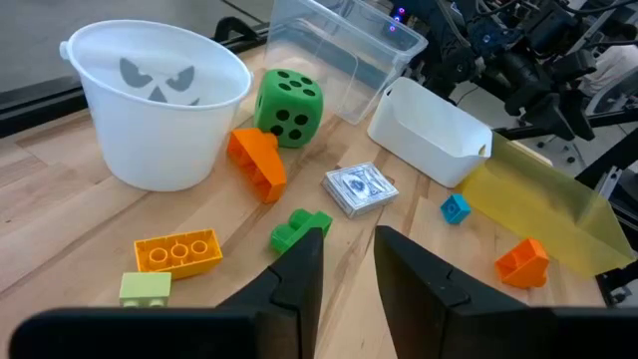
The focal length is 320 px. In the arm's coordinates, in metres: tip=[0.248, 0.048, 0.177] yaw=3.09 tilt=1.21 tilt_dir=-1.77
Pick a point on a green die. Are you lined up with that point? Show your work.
Green die: pixel (290, 107)
Where the gripper would land if lowered straight down: below the image
Offset right in the image ≈ -0.004 m
Offset up in the image ≈ 0.297 m
Image right, in the arm's axes = (cos(yaw), sin(yaw)) = (cos(3.09), sin(3.09)) = (-0.999, 0.052)
Image up, in the arm's axes = (-sin(yaw), cos(yaw)) = (-0.052, -0.999)
Move = offset right * image right + offset up * image up = -0.004 * (-0.999, 0.052) + 0.297 * (-0.052, -0.999) = (-0.011, -0.297) m
Target = tip + move = (0.248, 0.048) + (-0.011, -0.297) = (0.237, -0.249) m
Length of the move = sqrt((-0.011)^2 + (-0.297)^2) = 0.297 m
Lined up (within 0.02 m)? 0.297 >= 0.02, so no
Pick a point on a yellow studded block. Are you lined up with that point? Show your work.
Yellow studded block: pixel (177, 252)
Where the gripper would land if lowered straight down: below the image
Offset right in the image ≈ -0.074 m
Offset up in the image ≈ 0.093 m
Image right, in the arm's axes = (cos(yaw), sin(yaw)) = (cos(3.09), sin(3.09)) = (-0.999, 0.052)
Image up, in the arm's axes = (-sin(yaw), cos(yaw)) = (-0.052, -0.999)
Move = offset right * image right + offset up * image up = -0.074 * (-0.999, 0.052) + 0.093 * (-0.052, -0.999) = (0.069, -0.097) m
Target = tip + move = (0.248, 0.048) + (0.069, -0.097) = (0.317, -0.049) m
Length of the move = sqrt(0.069^2 + (-0.097)^2) = 0.119 m
Lined up (within 0.02 m)? 0.119 >= 0.02, so no
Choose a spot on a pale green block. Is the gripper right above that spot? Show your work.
Pale green block: pixel (145, 290)
Where the gripper would land if lowered straight down: below the image
Offset right in the image ≈ -0.084 m
Offset up in the image ≈ 0.049 m
Image right, in the arm's axes = (cos(yaw), sin(yaw)) = (cos(3.09), sin(3.09)) = (-0.999, 0.052)
Image up, in the arm's axes = (-sin(yaw), cos(yaw)) = (-0.052, -0.999)
Move = offset right * image right + offset up * image up = -0.084 * (-0.999, 0.052) + 0.049 * (-0.052, -0.999) = (0.081, -0.053) m
Target = tip + move = (0.248, 0.048) + (0.081, -0.053) = (0.329, -0.005) m
Length of the move = sqrt(0.081^2 + (-0.053)^2) = 0.097 m
Lined up (within 0.02 m)? 0.097 >= 0.02, so no
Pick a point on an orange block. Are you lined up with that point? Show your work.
Orange block: pixel (257, 161)
Where the gripper would land if lowered straight down: below the image
Offset right in the image ≈ -0.026 m
Offset up in the image ≈ 0.221 m
Image right, in the arm's axes = (cos(yaw), sin(yaw)) = (cos(3.09), sin(3.09)) = (-0.999, 0.052)
Image up, in the arm's axes = (-sin(yaw), cos(yaw)) = (-0.052, -0.999)
Move = offset right * image right + offset up * image up = -0.026 * (-0.999, 0.052) + 0.221 * (-0.052, -0.999) = (0.014, -0.222) m
Target = tip + move = (0.248, 0.048) + (0.014, -0.222) = (0.262, -0.174) m
Length of the move = sqrt(0.014^2 + (-0.222)^2) = 0.222 m
Lined up (within 0.02 m)? 0.222 >= 0.02, so no
